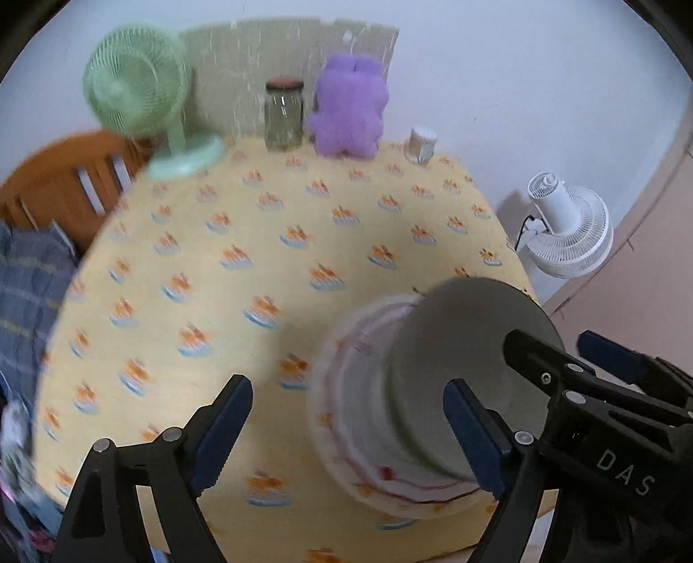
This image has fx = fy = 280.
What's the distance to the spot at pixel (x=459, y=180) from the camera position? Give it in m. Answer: 0.520 m
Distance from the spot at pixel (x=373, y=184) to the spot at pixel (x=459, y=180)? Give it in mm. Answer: 206 mm
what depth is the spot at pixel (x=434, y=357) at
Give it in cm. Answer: 14.3 cm
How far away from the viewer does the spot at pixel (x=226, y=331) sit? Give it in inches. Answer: 10.5 in
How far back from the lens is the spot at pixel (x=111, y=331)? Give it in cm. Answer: 23.9 cm
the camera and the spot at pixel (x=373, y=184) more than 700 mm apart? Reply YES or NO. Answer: NO
